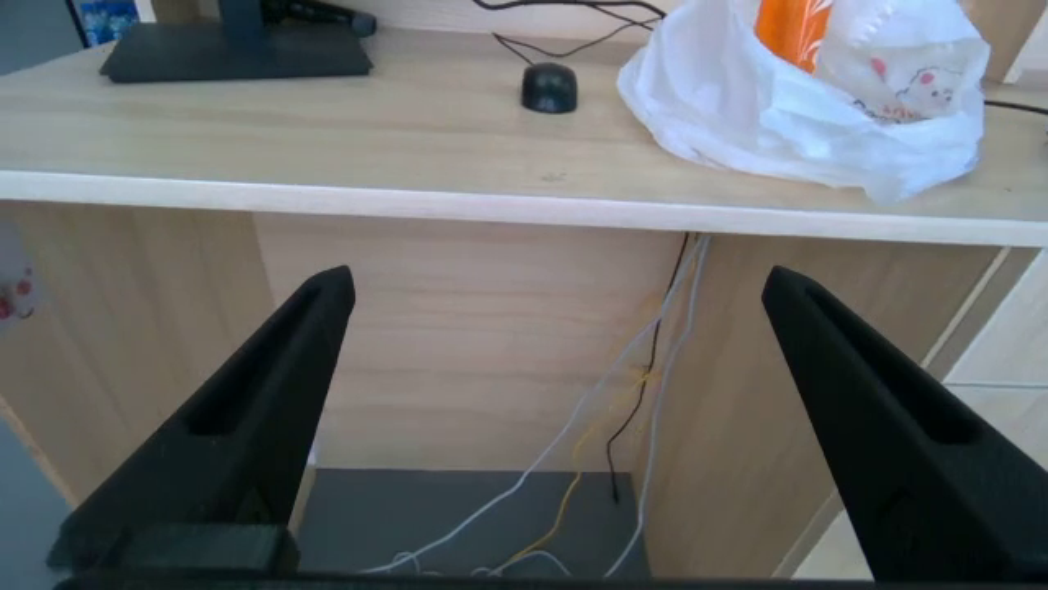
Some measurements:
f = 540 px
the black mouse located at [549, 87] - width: 50 millimetres
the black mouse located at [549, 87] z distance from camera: 469 millimetres
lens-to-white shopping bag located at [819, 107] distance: 302 millimetres
